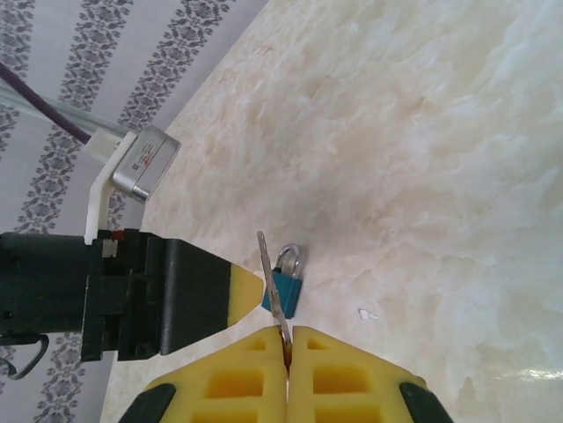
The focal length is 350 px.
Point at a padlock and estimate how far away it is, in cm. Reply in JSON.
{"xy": [288, 284], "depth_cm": 29.1}
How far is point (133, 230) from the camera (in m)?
0.194
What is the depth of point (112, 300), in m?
0.167
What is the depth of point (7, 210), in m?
0.734
